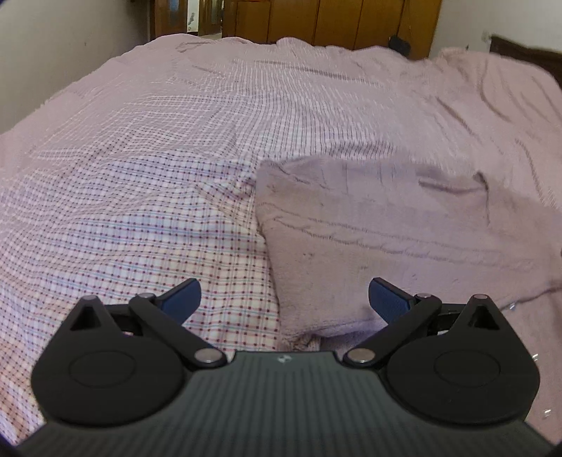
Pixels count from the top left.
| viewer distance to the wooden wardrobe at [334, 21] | 75.1 inches. |
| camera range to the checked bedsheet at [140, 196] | 8.3 inches. |
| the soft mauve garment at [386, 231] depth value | 9.0 inches. |
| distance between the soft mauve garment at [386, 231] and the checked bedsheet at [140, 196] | 8.9 inches. |
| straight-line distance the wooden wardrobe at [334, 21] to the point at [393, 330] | 104.5 inches. |
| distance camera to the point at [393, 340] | 2.6 inches. |
